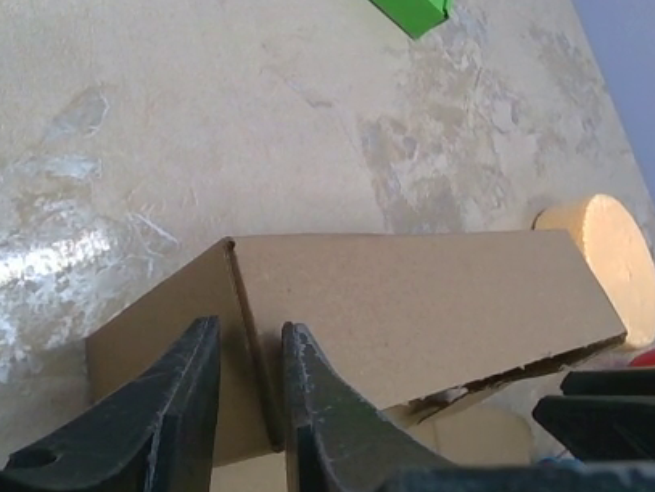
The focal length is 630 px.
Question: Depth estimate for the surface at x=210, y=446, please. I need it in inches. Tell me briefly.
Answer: In this image, the depth of the surface at x=210, y=446 is roughly 4.6in.

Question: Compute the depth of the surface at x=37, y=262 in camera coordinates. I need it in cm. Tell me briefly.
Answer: From the viewpoint of this photo, the surface at x=37, y=262 is 20.5cm away.

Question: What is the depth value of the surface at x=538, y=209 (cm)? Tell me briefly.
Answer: From the lens, the surface at x=538, y=209 is about 45.8cm away.

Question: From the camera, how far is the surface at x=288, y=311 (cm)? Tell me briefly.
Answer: The camera sees the surface at x=288, y=311 at a depth of 14.8cm.

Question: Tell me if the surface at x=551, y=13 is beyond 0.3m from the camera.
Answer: Yes

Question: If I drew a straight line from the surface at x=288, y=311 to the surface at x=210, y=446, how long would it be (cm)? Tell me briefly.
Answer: As the crow flies, the surface at x=288, y=311 to the surface at x=210, y=446 is 4.0cm.

